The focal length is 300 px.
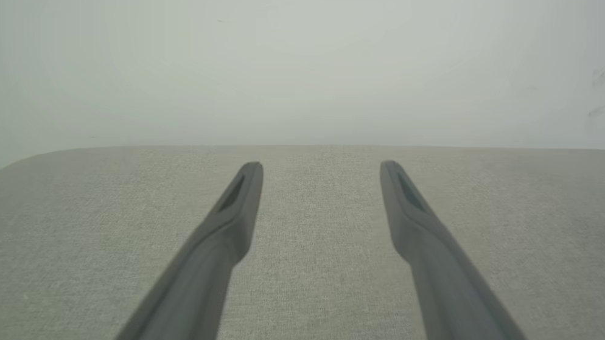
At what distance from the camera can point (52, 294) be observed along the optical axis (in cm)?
24.7

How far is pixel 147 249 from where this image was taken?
284mm

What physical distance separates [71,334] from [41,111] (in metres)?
0.577

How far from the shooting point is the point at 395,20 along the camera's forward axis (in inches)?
20.60

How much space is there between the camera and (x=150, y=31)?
20.99 inches

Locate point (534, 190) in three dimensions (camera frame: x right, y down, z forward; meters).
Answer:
(0.301, 0.027, 0.361)

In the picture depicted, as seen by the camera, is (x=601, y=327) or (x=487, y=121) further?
(x=487, y=121)

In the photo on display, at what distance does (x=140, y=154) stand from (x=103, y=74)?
0.238 metres

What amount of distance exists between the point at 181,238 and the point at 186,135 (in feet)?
1.301

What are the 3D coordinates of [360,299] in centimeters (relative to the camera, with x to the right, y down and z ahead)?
(4.5, 10.1, 23.8)

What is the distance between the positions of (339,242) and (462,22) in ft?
1.648

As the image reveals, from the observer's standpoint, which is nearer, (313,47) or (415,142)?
(313,47)

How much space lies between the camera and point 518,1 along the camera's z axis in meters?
0.504

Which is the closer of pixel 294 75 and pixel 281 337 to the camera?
pixel 281 337

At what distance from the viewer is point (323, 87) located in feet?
1.938

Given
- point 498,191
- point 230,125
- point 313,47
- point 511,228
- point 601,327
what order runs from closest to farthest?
point 601,327 < point 511,228 < point 498,191 < point 313,47 < point 230,125

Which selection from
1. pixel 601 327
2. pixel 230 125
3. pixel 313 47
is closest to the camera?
pixel 601 327

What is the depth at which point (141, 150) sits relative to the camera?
18.46 inches

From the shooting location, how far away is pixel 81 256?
0.280 m

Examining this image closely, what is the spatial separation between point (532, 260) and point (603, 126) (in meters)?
0.684

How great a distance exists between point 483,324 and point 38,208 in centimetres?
42.6

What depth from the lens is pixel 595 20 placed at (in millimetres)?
519

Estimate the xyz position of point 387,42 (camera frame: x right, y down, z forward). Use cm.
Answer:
(16.1, -24.5, 54.6)
